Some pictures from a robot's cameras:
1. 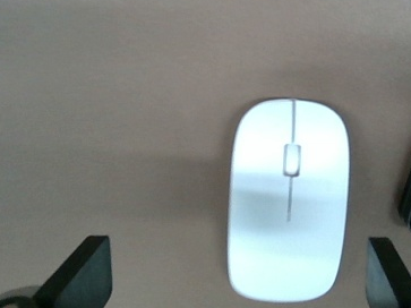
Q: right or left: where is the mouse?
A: Right
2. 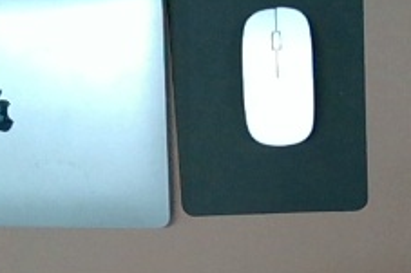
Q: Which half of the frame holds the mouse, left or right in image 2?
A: Right
